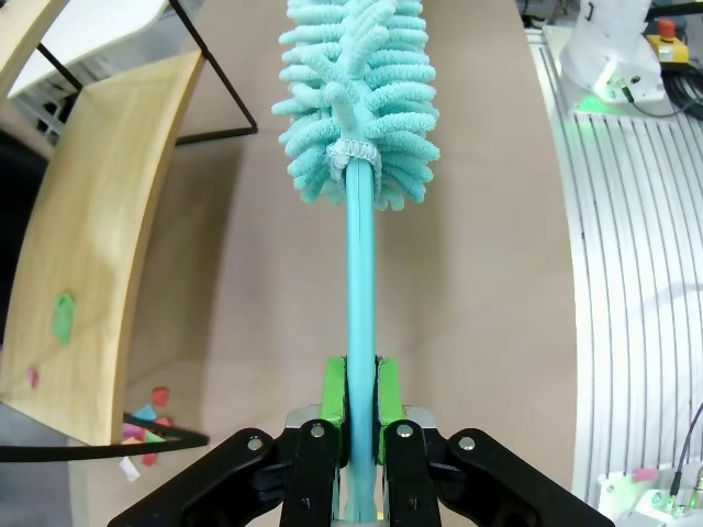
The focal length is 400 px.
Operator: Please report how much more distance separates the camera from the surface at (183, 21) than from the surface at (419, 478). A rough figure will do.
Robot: 23 centimeters
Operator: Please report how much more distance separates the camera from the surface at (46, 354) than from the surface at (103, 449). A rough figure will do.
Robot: 4 centimeters
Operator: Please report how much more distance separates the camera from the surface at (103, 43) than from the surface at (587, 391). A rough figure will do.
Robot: 25 centimeters
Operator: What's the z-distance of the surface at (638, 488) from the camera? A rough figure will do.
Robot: 39 centimeters
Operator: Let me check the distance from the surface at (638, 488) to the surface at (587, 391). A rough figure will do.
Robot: 17 centimeters
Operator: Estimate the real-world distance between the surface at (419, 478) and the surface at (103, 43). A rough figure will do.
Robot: 108 centimeters
